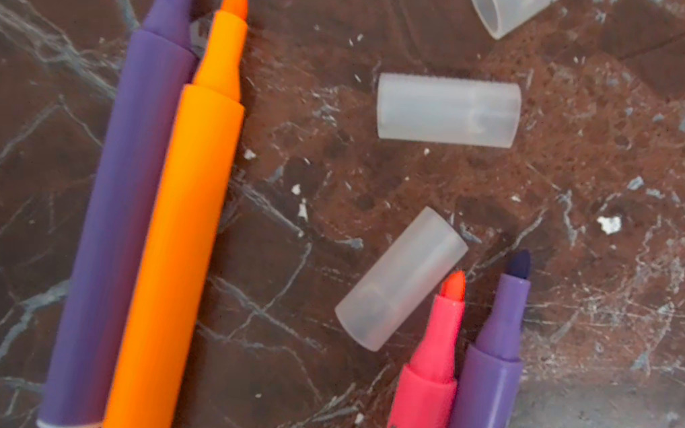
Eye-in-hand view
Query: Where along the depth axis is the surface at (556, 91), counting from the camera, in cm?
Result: 12.0 centimeters
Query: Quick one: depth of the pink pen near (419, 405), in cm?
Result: 10.9 centimeters
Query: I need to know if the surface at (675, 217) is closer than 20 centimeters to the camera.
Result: yes
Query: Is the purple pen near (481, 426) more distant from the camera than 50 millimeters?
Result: yes
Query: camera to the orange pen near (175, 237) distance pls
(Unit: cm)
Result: 12.2 centimeters
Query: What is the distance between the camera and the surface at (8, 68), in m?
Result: 0.145 meters
